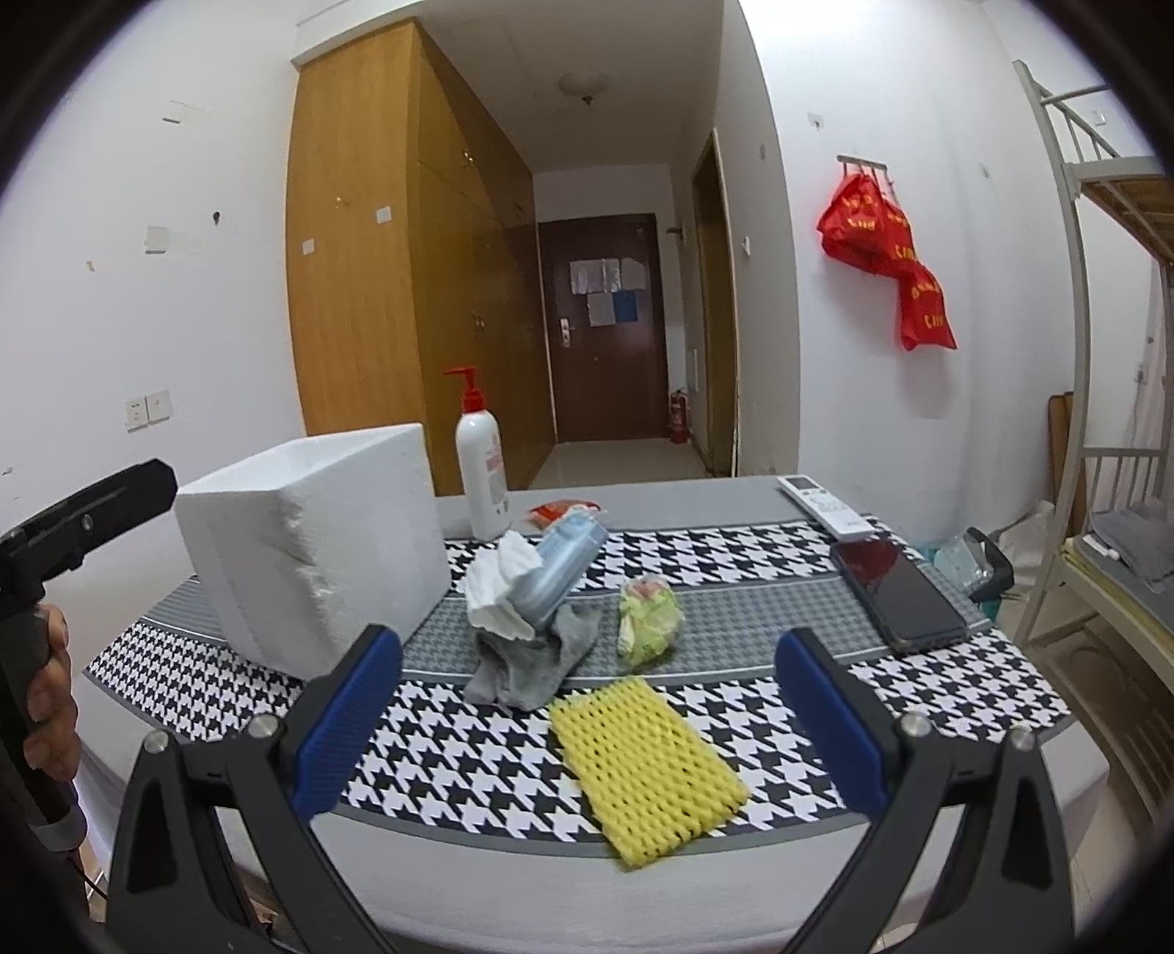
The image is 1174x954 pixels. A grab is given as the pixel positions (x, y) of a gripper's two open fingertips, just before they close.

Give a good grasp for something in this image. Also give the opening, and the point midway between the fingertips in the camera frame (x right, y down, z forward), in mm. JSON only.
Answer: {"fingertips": [[607, 646], [689, 630]], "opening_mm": 62, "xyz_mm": [44, 100, 313]}

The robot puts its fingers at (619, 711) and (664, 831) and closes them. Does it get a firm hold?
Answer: No

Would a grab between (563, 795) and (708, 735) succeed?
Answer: Yes

